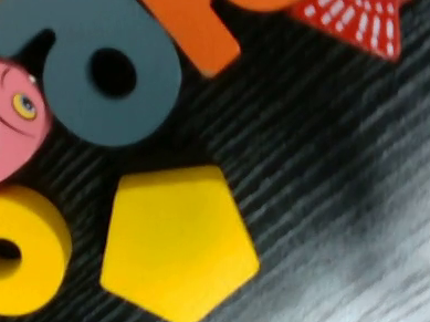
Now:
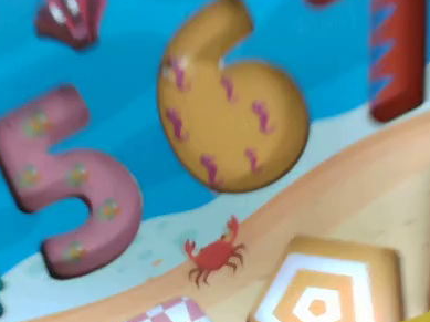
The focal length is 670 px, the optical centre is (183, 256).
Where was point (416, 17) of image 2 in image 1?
out of view
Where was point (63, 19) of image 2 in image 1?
out of view
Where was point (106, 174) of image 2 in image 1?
out of view
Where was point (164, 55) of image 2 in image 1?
out of view
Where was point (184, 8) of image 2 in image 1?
out of view
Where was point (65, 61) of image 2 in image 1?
out of view
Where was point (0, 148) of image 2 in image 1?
out of view
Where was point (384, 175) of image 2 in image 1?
out of view
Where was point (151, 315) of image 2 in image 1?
out of view
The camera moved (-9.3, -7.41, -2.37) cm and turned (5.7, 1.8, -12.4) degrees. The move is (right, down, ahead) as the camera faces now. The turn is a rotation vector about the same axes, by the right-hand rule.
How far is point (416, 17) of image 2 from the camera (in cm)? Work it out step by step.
Match in image 1: out of view, so can't triangulate
Estimated depth ≈ 13.8 cm
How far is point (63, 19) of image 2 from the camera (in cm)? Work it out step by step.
Match in image 1: out of view, so can't triangulate
Estimated depth ≈ 13.9 cm
